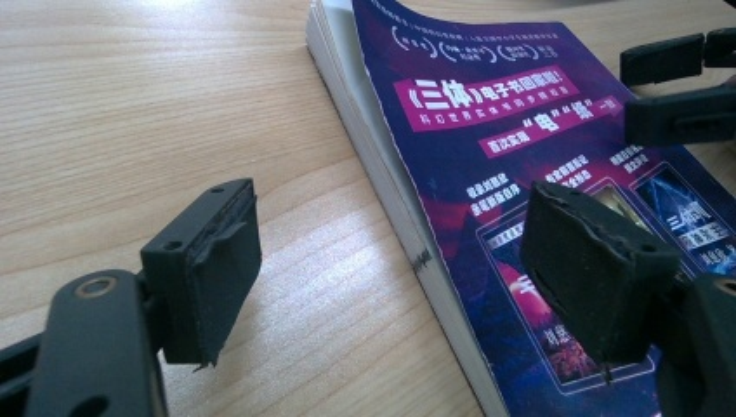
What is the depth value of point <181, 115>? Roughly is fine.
Looking through the camera, point <181, 115> is about 15 centimeters away.
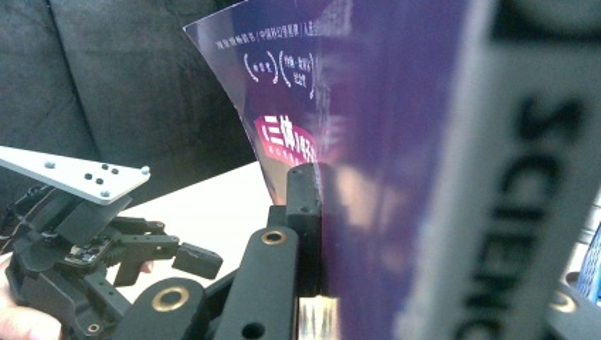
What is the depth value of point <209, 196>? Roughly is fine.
Looking through the camera, point <209, 196> is about 55 centimeters away.
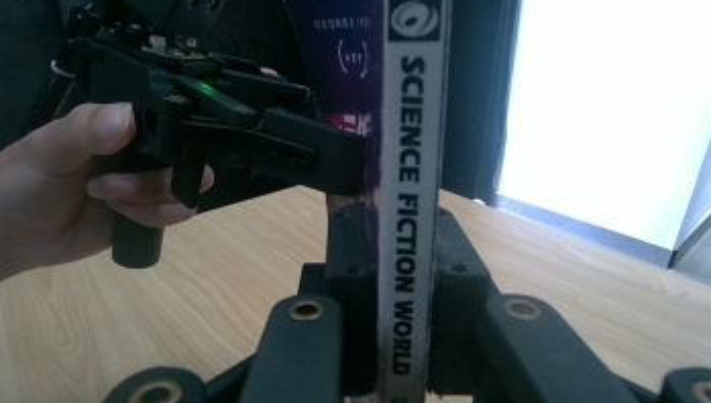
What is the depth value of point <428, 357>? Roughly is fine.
Looking through the camera, point <428, 357> is about 8 centimeters away.
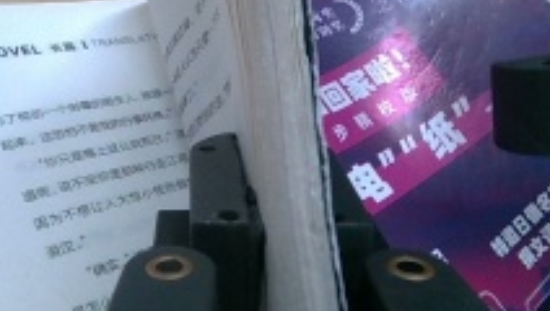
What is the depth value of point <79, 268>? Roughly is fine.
Looking through the camera, point <79, 268> is about 12 centimeters away.
